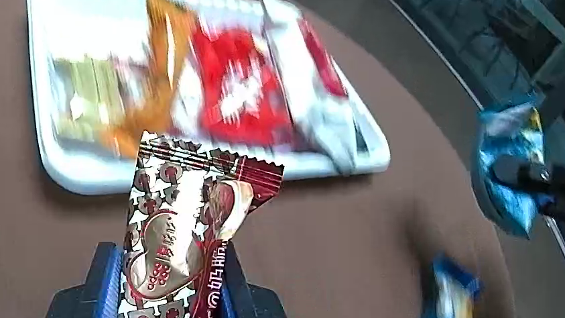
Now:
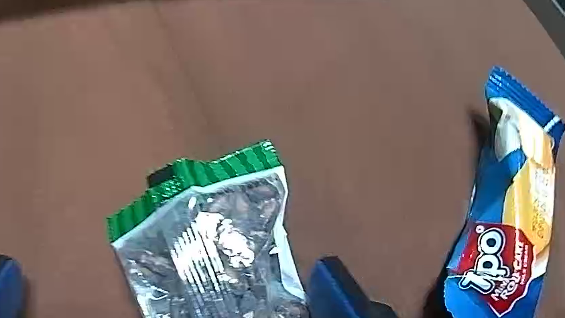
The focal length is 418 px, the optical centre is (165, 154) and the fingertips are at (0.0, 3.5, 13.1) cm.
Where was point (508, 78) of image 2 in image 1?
[448, 263]
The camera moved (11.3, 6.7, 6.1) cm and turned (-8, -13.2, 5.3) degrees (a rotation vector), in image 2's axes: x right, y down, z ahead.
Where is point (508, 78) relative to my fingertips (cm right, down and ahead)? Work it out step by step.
In image 1: (448, 263)
Lens distortion: too large to triangulate
Depth by eye ≈ 14.8 cm
Right of the camera ≈ 16.6 cm
Down from the camera ≈ -3.7 cm
From the fingertips = (right, down, depth) - fingertips = (16.6, -3.7, 14.8) - (0.0, 3.5, 13.1) = (16.6, -7.2, 1.7) cm
Between the fingers? no
